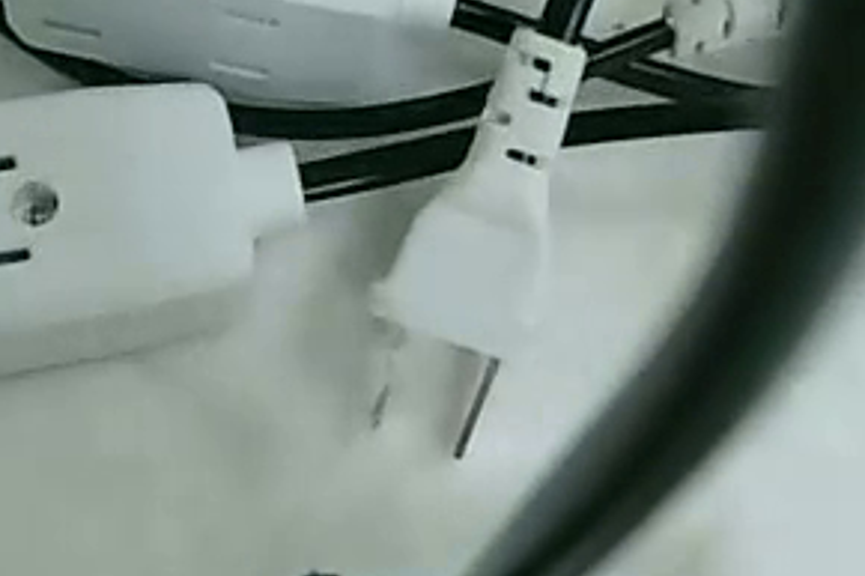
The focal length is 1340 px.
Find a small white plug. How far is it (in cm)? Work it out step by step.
Position in the image: (463, 288)
Endpoints: (430, 202), (545, 266)
Size in the image = sqrt((545 - 430)^2 + (266 - 202)^2) = 132 px
Actual size: about 1.6 cm
Distance = focal length * actual size / size in the image = 1340 * 1.6 / 132 = 16.2 cm
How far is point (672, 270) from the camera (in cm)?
18.6
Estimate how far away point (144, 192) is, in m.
0.17
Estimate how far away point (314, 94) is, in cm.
18.3
